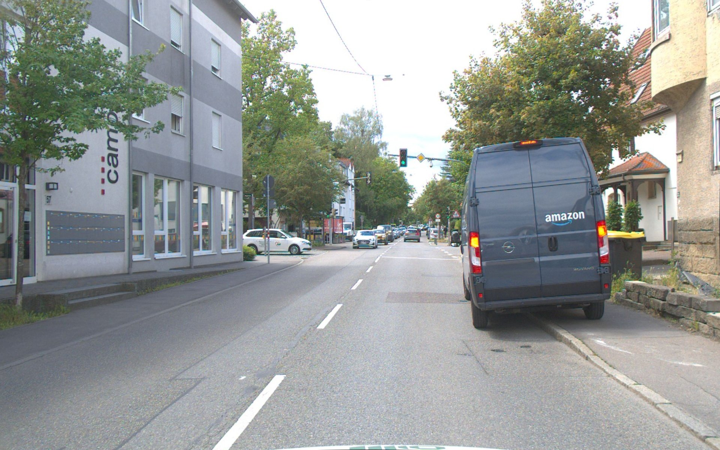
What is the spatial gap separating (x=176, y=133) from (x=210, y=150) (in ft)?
8.92

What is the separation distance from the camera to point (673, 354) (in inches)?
279

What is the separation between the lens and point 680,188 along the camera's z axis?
14630mm

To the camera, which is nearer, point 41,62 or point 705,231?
point 41,62

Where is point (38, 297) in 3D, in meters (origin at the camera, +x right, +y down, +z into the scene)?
(-6.40, 1.42, 11.83)

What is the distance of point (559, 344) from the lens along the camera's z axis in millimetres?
8303

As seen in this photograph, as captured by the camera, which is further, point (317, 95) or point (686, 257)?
point (317, 95)

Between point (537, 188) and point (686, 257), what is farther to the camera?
point (686, 257)

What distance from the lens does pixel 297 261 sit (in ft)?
96.1

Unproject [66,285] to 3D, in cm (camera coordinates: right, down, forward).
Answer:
(-701, 144, 1415)

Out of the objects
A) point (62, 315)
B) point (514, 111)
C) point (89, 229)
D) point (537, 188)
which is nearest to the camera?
point (537, 188)

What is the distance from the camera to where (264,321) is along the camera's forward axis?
10658 mm

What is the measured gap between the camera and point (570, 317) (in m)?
9.85

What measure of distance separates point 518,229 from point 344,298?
600cm

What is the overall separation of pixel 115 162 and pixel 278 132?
37226mm

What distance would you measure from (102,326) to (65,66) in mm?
4213

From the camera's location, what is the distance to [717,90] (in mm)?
12978

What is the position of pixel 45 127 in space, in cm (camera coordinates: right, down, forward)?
(-543, -151, 1027)

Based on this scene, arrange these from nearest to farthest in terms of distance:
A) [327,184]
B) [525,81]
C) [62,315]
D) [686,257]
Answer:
[62,315]
[686,257]
[525,81]
[327,184]

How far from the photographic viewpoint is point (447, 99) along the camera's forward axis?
20590mm

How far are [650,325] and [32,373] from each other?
27.1ft

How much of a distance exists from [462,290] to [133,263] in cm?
975

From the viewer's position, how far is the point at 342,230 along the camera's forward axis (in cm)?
6805
